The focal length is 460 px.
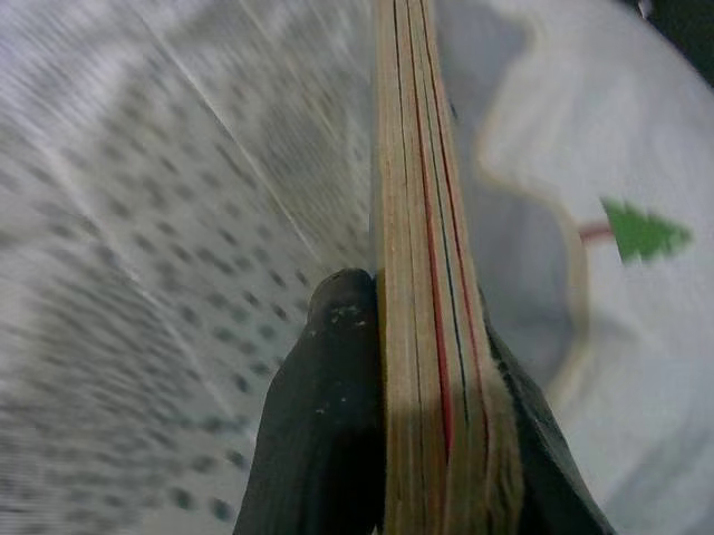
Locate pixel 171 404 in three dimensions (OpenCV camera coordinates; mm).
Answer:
(-66, 48, 159)

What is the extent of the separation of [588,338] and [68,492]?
0.207 meters

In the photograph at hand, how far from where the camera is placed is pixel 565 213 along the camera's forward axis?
0.798 ft

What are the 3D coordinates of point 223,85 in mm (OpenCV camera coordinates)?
(-78, -105, 259)

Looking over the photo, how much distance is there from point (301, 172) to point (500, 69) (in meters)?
0.177

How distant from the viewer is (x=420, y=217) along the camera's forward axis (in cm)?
7.6

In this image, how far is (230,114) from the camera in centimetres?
25.1

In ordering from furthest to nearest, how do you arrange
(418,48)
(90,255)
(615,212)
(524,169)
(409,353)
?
(524,169)
(615,212)
(90,255)
(418,48)
(409,353)

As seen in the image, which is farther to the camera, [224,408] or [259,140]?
[259,140]

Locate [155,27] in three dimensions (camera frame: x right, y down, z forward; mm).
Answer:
(-113, -133, 249)

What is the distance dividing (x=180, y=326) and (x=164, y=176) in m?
0.072

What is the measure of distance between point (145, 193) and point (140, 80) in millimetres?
69

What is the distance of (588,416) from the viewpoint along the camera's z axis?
0.194 meters

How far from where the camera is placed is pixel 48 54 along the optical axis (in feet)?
0.651

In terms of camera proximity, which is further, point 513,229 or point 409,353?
point 513,229

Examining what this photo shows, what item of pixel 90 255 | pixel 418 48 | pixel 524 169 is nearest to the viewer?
pixel 418 48

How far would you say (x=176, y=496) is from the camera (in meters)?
0.146

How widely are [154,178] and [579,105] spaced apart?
9.69 inches

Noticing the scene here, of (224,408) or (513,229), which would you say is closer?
(224,408)

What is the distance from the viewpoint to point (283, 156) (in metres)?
0.261

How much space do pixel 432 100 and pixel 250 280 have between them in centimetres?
13.2

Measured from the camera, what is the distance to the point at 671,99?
27.7 cm

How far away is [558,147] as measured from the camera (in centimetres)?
26.7
